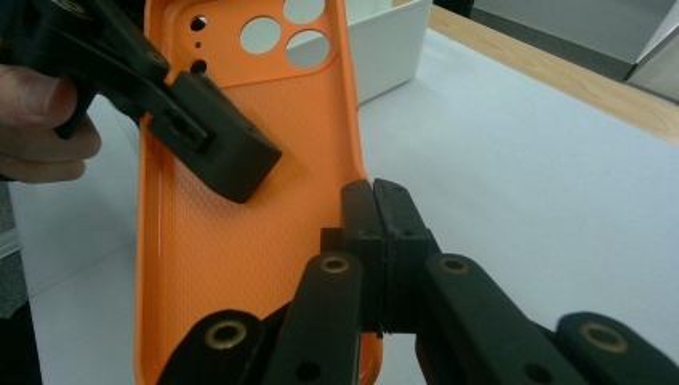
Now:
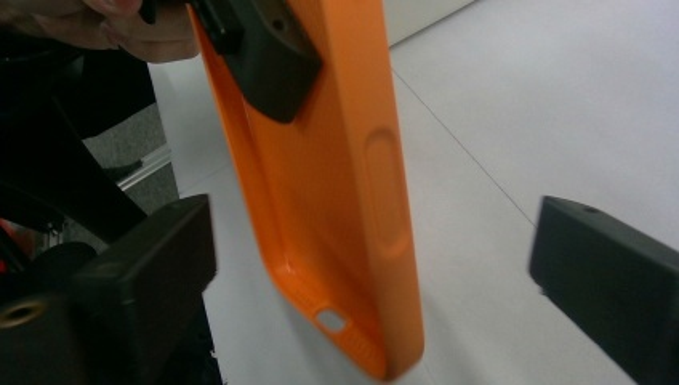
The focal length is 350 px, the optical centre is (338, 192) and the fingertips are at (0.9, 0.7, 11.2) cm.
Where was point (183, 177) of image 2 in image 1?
[38, 279]
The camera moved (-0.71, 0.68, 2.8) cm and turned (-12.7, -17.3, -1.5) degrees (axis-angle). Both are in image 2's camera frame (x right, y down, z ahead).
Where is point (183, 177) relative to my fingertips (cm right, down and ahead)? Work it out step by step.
Match in image 1: (38, 279)
Lens distortion: small
Without the rotation = (38, 279) rotated by (12.7, 17.3, 1.5) degrees = (191, 186)
Disparity in y = 186 - 177 = 9 px, too small to triangulate
Depth by eye ~ 28.7 cm
Right of the camera = (x - centre x) * depth / focal length = (183 - 338) * 28.7 / 350 = -12.7 cm
Down from the camera = (y - centre y) * depth / focal length = (177 - 192) * 28.7 / 350 = -1.2 cm
Offset = (right, down, depth) - fingertips = (-12.7, -1.2, 28.7) - (0.9, 0.7, 11.2) = (-13.6, -1.9, 17.5) cm
Would closing now pinch that exact spot? no
